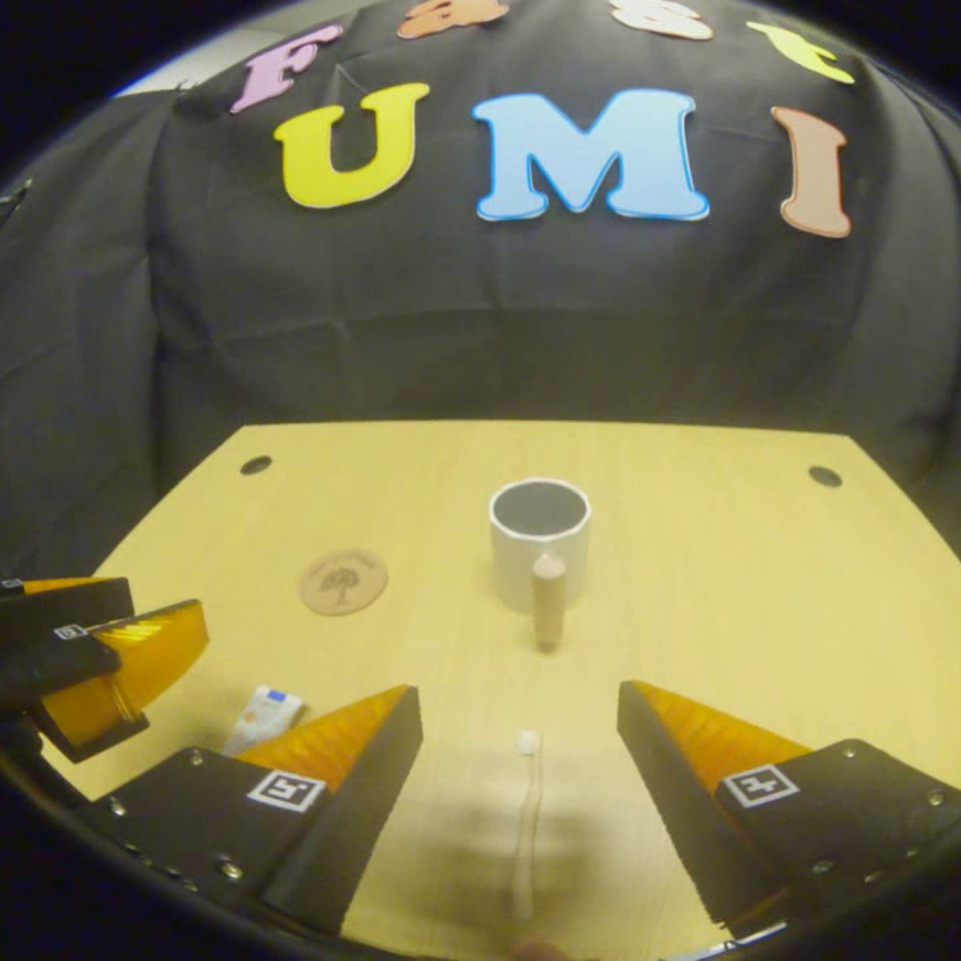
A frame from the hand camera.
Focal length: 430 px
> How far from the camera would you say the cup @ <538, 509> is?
About 36.7 centimetres from the camera.
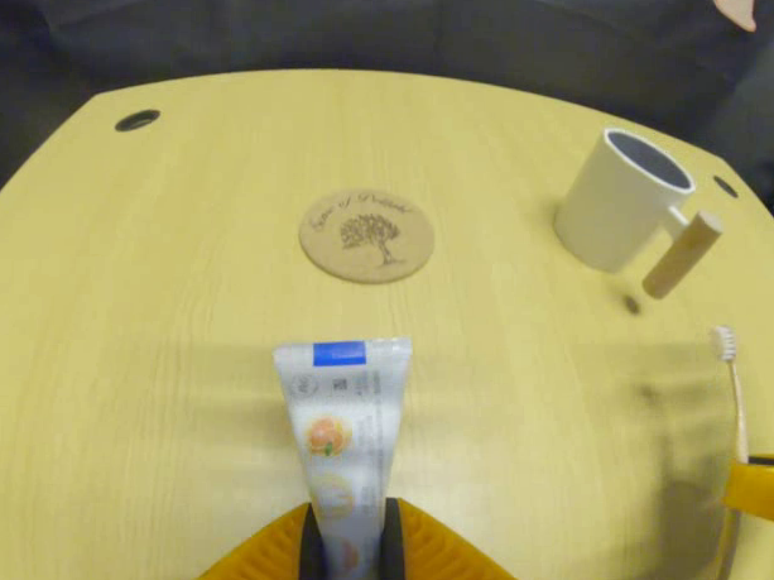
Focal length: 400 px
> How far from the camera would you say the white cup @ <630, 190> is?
About 20.7 centimetres from the camera.
